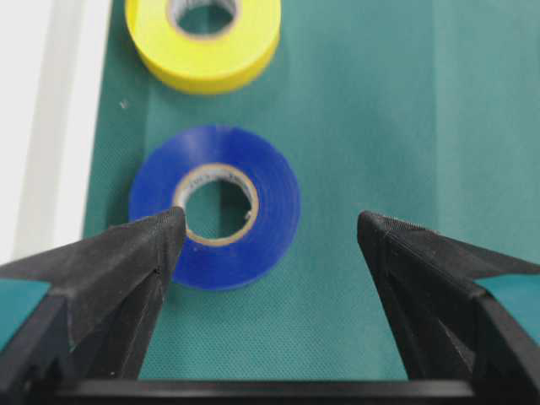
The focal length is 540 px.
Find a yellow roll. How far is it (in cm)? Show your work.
Location: (214, 63)
Opposite edges: (137, 47), (276, 47)
Size in pixels = 276 - 137 = 139 px
Real size ≈ 6.6 cm
Depth = focal length * real size / size in pixels = 540 * 6.6 / 139 = 25.6 cm
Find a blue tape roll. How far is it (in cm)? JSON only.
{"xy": [211, 149], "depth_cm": 24.1}
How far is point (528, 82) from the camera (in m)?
0.274
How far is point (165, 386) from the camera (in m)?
0.072
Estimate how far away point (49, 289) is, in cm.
8.3
